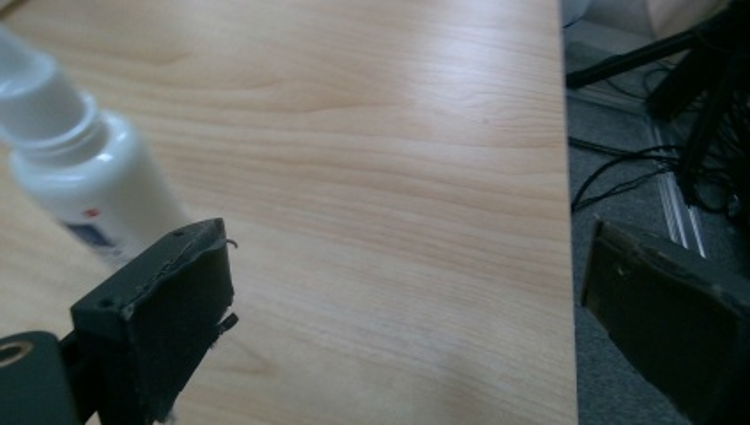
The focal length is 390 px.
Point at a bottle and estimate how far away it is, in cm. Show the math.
Location: (78, 177)
Edges: (27, 194), (106, 110)
Apparent size = √((106 - 27)² + (194 - 110)²) = 115 px
Physical size ≈ 2.7 cm
Distance = focal length · physical size / apparent size = 390 · 2.7 / 115 = 9.2 cm
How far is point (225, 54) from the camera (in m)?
0.201
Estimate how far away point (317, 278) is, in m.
0.139
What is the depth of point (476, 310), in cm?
13.8
